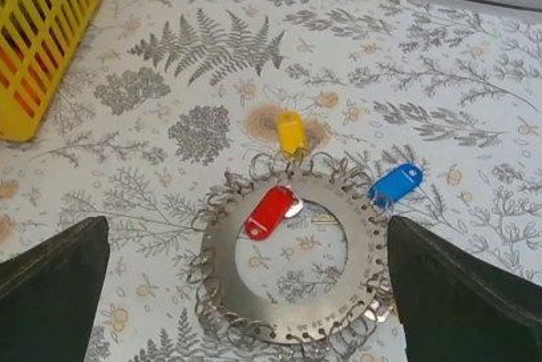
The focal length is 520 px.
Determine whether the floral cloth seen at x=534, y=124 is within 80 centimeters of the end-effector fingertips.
Yes.

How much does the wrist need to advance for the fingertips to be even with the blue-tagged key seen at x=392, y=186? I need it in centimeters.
16.8

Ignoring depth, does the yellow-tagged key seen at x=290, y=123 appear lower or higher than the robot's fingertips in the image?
Higher.

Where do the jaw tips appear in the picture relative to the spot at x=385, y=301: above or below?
Above.

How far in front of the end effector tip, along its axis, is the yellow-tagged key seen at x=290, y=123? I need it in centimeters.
23.5

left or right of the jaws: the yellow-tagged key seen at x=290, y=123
right

